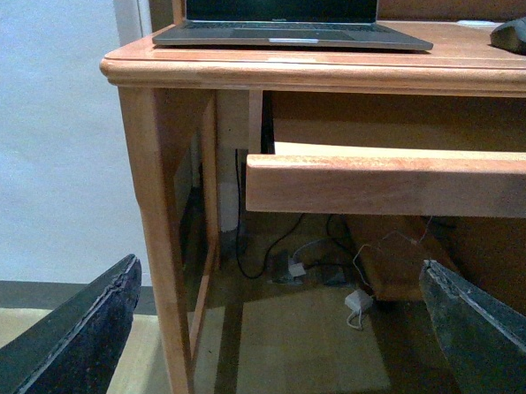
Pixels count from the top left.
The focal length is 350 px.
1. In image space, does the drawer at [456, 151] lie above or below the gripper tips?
Above.
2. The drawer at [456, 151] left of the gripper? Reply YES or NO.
NO.
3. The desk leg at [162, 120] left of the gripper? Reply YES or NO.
YES.
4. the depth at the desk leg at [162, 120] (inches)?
Around 14.7 in.
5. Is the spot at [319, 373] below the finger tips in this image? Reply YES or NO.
YES.
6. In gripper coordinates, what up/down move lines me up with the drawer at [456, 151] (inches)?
Down by 2.6 in.
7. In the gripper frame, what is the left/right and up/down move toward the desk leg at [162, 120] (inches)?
Left by 3.9 in, then down by 1.9 in.
